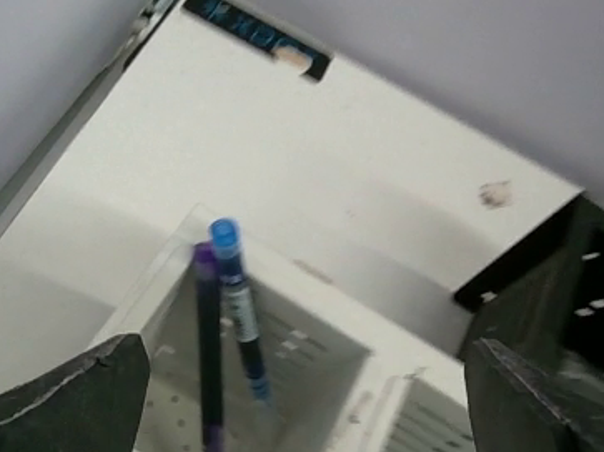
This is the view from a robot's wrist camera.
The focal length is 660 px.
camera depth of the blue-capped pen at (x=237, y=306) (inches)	9.5
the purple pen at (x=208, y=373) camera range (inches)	9.8
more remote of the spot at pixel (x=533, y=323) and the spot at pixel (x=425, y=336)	spot at pixel (x=425, y=336)
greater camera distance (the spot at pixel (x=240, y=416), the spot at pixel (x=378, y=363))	spot at pixel (x=240, y=416)
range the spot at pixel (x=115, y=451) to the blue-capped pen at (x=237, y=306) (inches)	4.5
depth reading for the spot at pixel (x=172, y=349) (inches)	11.0
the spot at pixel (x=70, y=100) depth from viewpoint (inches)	17.5
